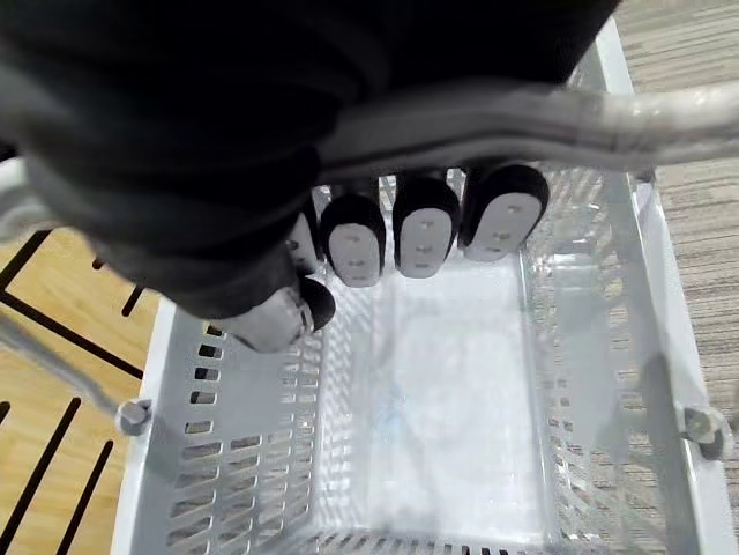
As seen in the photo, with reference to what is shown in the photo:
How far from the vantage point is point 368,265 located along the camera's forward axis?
10.3cm

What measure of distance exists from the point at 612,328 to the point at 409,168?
13.9cm

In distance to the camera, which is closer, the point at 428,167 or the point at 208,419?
the point at 428,167

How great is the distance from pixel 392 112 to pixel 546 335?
266 mm

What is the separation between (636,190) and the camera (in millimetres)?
135

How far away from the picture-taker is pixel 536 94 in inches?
2.37

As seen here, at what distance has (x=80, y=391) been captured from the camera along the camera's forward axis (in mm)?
165

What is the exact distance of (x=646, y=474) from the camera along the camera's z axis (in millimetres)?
129

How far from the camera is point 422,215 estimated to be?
0.276 ft

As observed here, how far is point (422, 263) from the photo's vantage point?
11.0cm

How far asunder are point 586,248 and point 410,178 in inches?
5.96

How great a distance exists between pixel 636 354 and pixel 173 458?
0.756ft

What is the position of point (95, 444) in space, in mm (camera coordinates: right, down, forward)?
(-332, 193, 434)

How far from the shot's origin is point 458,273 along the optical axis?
1.258 feet

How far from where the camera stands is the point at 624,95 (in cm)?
6.8

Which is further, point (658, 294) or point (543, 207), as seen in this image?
point (658, 294)

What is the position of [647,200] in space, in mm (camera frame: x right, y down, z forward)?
(111, -35, 134)

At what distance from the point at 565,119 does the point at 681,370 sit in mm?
109

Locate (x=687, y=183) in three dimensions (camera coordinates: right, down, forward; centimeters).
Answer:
(49.3, -16.1, 51.8)

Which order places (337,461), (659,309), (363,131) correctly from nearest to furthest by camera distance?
(363,131) < (659,309) < (337,461)

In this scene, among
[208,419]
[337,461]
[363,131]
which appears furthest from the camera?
[337,461]

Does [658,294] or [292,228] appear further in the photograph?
[658,294]

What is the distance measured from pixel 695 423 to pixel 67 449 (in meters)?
0.556
